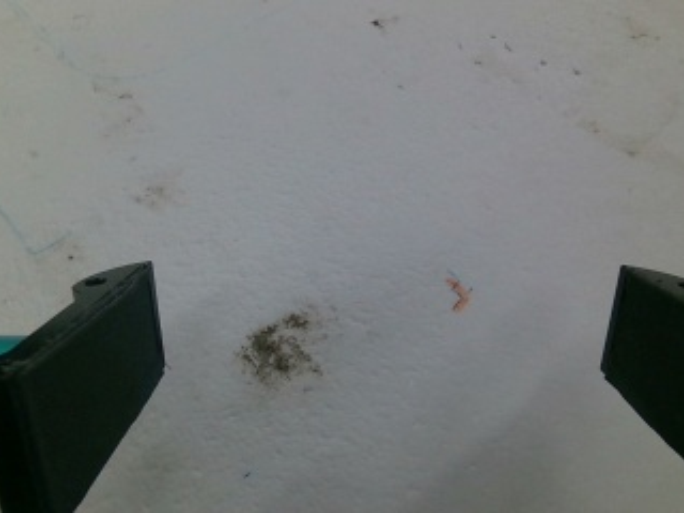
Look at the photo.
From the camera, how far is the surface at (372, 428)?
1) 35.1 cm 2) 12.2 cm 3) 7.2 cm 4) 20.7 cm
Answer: 2) 12.2 cm
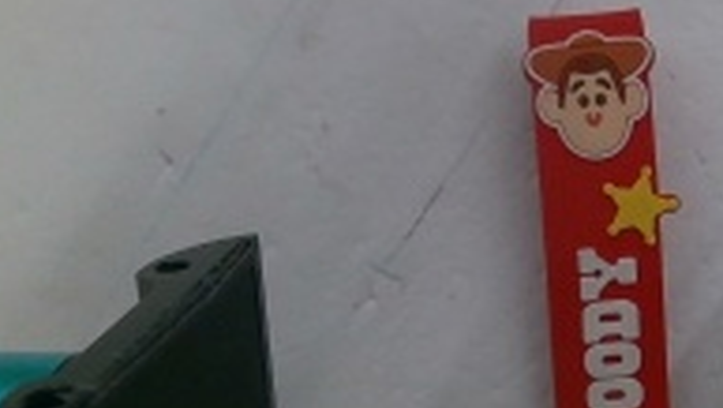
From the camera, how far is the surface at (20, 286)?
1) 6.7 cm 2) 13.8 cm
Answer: 2) 13.8 cm
